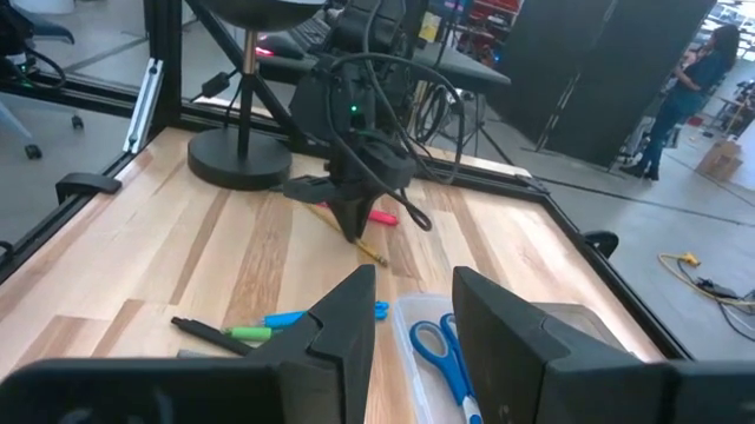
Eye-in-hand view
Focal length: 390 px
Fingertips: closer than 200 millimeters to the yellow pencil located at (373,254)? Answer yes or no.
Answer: No
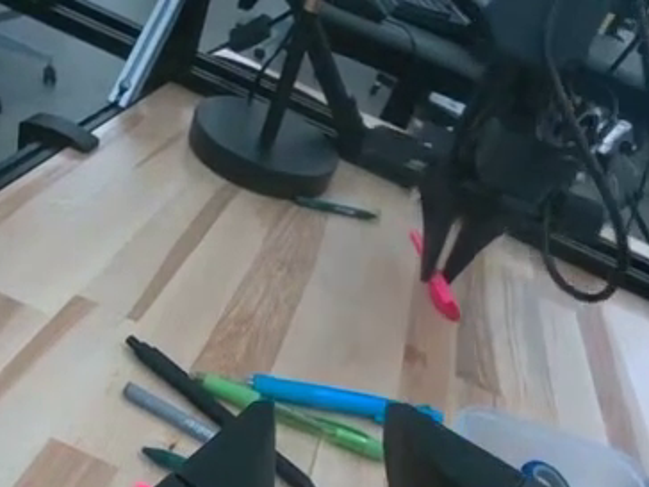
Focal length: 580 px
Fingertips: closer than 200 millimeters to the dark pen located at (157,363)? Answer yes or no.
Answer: No
